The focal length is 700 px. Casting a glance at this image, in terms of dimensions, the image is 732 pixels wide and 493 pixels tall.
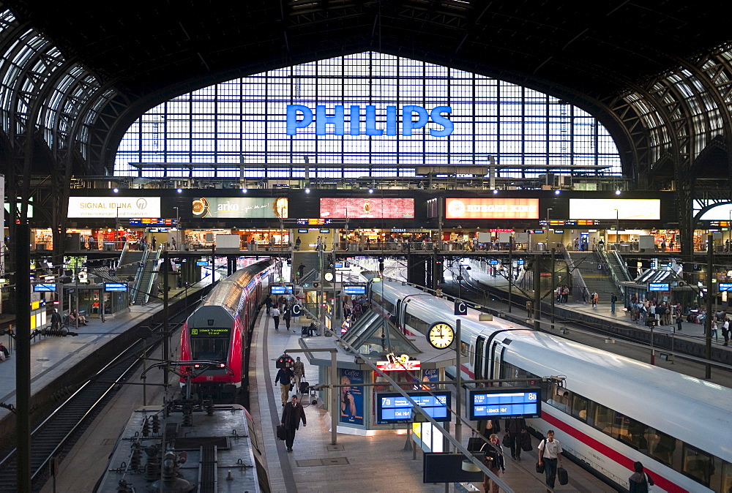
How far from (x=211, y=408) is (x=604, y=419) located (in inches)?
324

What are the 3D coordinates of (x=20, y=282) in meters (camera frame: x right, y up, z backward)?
(-3.36, -0.35, -6.77)

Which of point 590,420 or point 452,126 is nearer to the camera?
point 590,420

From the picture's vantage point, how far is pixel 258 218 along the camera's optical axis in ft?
216

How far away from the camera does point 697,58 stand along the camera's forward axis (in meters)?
55.4

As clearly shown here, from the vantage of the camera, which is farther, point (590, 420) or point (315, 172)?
point (315, 172)

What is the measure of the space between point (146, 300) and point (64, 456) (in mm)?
34138

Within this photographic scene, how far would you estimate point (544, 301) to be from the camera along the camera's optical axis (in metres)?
51.5

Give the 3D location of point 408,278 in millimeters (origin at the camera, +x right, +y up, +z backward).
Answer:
(3518, -2662, -58156)

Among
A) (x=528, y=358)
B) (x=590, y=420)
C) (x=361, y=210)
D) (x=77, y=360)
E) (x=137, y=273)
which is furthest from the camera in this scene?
(x=361, y=210)

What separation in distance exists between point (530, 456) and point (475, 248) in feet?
143

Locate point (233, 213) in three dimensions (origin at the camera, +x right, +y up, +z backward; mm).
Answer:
(-12475, 3076, -65688)

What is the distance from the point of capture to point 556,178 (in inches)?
2756

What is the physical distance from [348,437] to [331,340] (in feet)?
19.6

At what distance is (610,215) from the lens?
224ft

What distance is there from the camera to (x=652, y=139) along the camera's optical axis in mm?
72625

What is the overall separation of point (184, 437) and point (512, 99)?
221ft

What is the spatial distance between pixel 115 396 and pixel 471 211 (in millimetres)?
46328

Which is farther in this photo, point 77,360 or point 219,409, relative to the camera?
point 77,360

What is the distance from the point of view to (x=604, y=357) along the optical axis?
16578 millimetres

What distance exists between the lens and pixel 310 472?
15.7 m

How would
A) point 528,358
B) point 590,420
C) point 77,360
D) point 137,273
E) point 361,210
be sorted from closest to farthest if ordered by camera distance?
point 590,420 < point 528,358 < point 77,360 < point 137,273 < point 361,210

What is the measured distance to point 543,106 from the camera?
242ft
